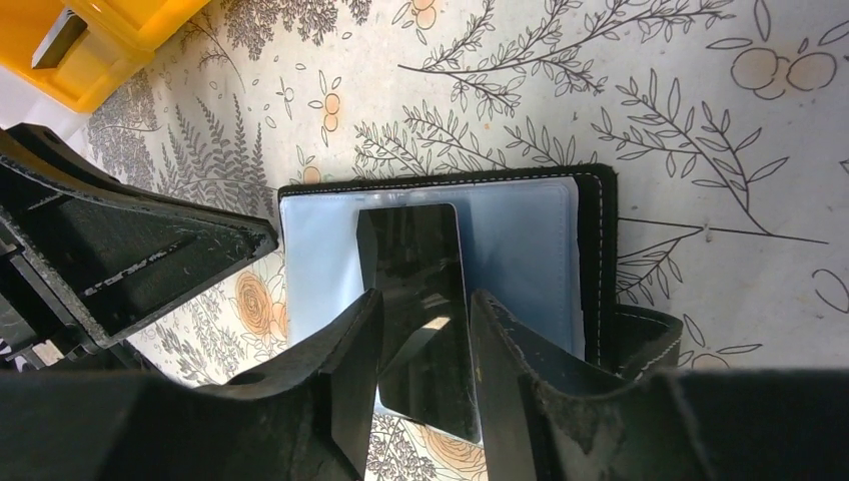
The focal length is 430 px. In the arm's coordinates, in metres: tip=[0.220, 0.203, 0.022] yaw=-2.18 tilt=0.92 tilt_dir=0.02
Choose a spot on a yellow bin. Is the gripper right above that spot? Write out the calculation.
Yellow bin: pixel (131, 24)
Going straight down, the gripper lands at: (434, 295)
Gap right in the picture ≈ -0.166 m
Gap up in the picture ≈ 0.115 m
Picture right, in the arm's axes = (cos(yaw), sin(yaw)) = (cos(-2.18), sin(-2.18)) = (-0.572, -0.820)
Picture up, in the arm's axes = (-sin(yaw), cos(yaw)) = (0.820, -0.572)
Move = gap right × picture right + gap up × picture up = -0.166 × (-0.572, -0.820) + 0.115 × (0.820, -0.572) = (0.189, 0.070) m
New position = tip + move = (0.220, 0.203) + (0.189, 0.070) = (0.409, 0.273) m
Distance to move = √(0.189² + 0.070²) = 0.202 m
Lined up (within 0.02 m)? 0.202 ≥ 0.02, so no
